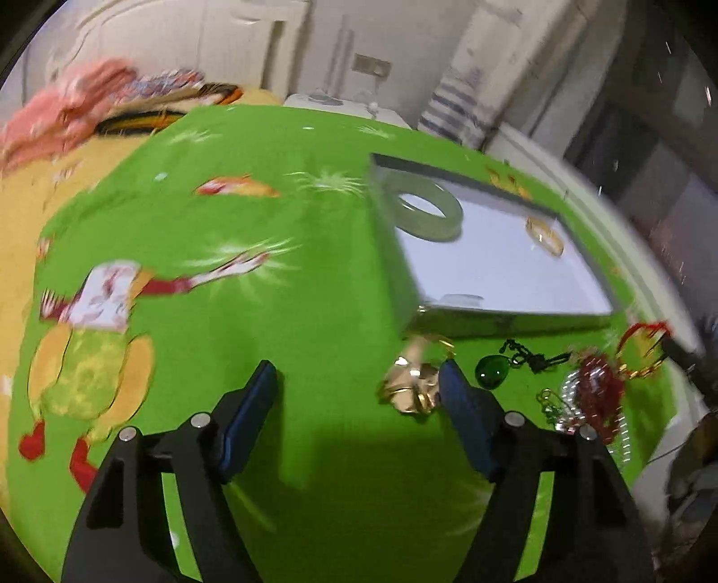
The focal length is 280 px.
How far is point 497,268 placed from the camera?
22.0 cm

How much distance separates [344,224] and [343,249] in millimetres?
27

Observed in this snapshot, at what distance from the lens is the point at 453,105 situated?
0.840 metres

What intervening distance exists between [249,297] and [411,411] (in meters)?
0.104

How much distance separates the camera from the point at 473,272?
20.6cm

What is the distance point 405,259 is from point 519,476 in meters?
0.115

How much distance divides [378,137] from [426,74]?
1.077 meters

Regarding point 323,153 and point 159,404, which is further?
point 323,153

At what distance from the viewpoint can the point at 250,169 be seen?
22.0cm

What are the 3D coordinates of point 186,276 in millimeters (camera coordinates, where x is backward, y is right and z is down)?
(-139, -101, -11)

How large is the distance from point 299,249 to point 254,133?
0.690 feet

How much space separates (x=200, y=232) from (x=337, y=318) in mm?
109

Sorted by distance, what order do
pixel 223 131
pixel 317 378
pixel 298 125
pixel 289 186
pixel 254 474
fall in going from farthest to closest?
pixel 298 125 → pixel 223 131 → pixel 289 186 → pixel 317 378 → pixel 254 474

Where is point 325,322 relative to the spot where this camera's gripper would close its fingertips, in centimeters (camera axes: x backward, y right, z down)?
(-1.7, -1.8, -2.0)

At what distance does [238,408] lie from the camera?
8.0 cm

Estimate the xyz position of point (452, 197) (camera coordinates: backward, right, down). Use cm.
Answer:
(-23.7, 8.8, -9.1)

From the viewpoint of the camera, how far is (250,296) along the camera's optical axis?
14.4 centimetres

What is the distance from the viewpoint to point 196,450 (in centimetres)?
5.8

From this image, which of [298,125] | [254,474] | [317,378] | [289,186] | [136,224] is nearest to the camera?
[254,474]

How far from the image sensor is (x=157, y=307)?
4.81 inches

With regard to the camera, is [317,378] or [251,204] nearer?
[317,378]

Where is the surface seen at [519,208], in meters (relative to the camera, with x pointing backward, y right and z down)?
(-0.294, 0.202, -0.108)

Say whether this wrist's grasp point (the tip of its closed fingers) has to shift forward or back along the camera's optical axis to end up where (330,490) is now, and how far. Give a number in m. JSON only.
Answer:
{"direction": "back", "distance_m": 0.034}

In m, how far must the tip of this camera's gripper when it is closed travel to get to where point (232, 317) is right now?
0.069

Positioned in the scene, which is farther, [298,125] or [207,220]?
[298,125]

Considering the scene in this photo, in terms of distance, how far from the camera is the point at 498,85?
2.066 ft

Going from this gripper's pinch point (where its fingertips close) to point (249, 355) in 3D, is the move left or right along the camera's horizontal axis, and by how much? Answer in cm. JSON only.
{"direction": "left", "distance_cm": 5.2}
